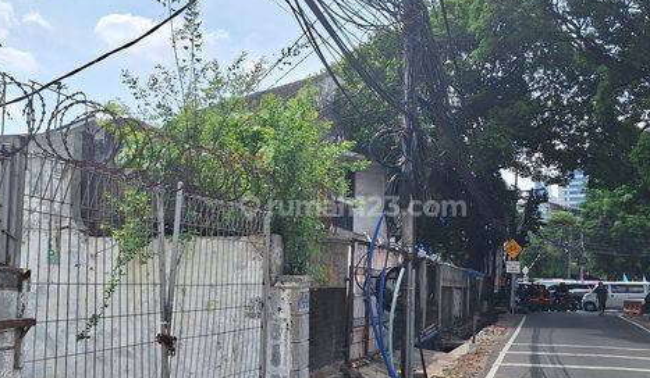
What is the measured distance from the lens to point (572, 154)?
26.4 m

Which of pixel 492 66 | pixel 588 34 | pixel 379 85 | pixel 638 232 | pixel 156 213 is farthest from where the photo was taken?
pixel 638 232

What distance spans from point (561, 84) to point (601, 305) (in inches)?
734

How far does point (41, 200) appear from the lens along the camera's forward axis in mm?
4431

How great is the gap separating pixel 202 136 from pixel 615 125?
18302 millimetres

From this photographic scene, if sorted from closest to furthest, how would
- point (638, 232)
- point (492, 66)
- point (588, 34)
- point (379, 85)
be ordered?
point (379, 85), point (588, 34), point (492, 66), point (638, 232)

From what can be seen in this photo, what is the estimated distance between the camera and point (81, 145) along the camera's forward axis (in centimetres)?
955

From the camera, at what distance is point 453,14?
88.2 feet

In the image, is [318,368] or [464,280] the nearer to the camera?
[318,368]

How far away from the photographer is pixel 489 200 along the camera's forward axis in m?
29.6

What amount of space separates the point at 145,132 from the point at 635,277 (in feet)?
194

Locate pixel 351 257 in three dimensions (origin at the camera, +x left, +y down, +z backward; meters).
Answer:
(-0.40, 1.03, -10.99)

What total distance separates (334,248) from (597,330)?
1669 centimetres

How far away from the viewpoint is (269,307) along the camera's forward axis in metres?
7.16

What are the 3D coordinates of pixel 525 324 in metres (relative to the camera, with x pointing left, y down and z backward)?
(-7.25, 4.91, -26.43)

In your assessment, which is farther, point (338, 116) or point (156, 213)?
point (338, 116)

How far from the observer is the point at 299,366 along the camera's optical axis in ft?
23.6

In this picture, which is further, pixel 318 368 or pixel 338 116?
pixel 338 116

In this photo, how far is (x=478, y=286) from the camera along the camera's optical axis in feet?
104

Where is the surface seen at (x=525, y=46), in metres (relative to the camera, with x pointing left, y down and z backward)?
(-6.60, -4.69, -24.26)

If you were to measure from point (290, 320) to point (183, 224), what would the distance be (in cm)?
143

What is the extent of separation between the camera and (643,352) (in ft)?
53.7

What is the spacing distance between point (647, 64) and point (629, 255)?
33240 millimetres
